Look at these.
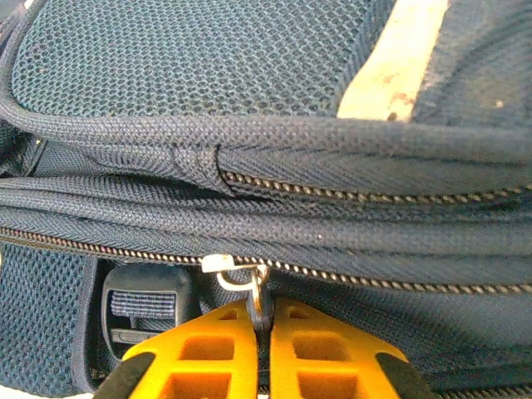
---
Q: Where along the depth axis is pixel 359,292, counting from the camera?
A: Pixel 359,292 sits about 8.5 centimetres away.
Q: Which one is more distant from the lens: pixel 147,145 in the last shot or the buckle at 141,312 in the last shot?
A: The buckle at 141,312 in the last shot, by depth.
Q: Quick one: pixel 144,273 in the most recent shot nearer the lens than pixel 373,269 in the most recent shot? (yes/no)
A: No
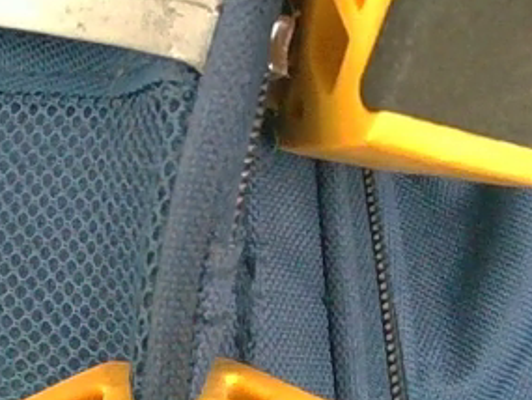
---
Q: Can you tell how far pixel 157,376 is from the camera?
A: It's about 8.5 centimetres away.
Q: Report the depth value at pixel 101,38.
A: Close to 10.7 centimetres.
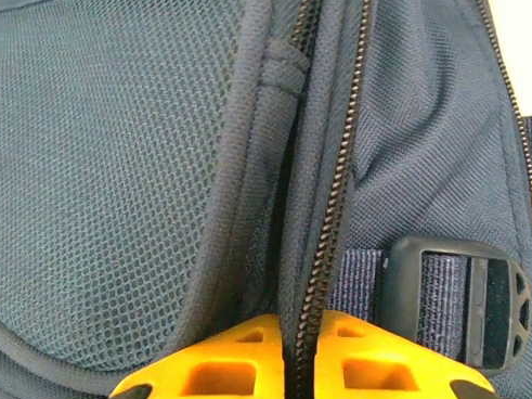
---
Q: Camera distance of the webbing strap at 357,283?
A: That's 10.2 centimetres.
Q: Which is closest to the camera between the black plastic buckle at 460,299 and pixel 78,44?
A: That's the black plastic buckle at 460,299.
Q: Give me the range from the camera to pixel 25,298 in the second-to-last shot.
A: The depth is 11.2 centimetres.
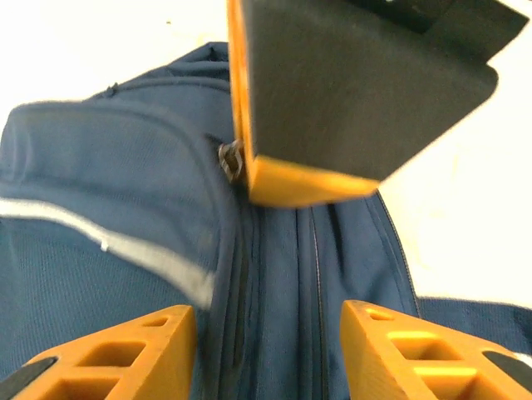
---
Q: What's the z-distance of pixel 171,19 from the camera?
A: That's 35.3 centimetres.
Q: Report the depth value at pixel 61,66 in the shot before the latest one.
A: 12.4 centimetres.
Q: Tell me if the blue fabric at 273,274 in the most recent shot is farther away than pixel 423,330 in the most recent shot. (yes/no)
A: Yes
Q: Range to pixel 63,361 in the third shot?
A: That's 9.7 centimetres.
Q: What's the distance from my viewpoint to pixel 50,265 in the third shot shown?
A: Maybe 10.5 centimetres.
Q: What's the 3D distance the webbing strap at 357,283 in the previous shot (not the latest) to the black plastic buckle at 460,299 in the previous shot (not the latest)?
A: About 2.5 centimetres apart.
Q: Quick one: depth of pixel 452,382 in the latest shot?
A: Maybe 5.9 centimetres.
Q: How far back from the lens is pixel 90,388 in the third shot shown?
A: 9.1 centimetres or so.
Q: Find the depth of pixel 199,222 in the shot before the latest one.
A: That's 9.0 centimetres.
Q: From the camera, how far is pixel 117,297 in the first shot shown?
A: About 9.7 centimetres from the camera.
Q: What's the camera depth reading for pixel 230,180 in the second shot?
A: It's 9.2 centimetres away.
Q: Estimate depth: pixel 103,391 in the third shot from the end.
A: 8.3 centimetres.
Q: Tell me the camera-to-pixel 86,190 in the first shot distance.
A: Roughly 8.6 centimetres from the viewpoint.
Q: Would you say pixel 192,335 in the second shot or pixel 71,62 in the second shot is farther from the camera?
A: Pixel 71,62 in the second shot is the more distant one.
